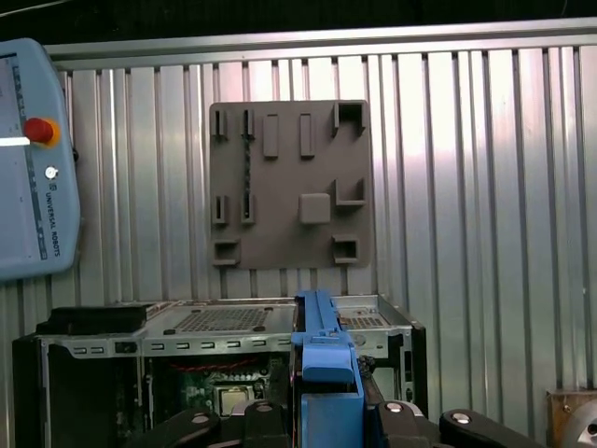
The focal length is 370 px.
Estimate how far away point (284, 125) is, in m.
0.474
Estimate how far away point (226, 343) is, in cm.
31.6
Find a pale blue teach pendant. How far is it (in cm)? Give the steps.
Pixel: (33, 159)
Edge pixels: (40, 45), (40, 275)
Size in pixels = 275 - 45 = 230 px
Real size ≈ 28.7 cm
Distance = focal length * real size / size in pixels = 370 * 28.7 / 230 = 46.2 cm
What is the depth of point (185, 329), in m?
0.342
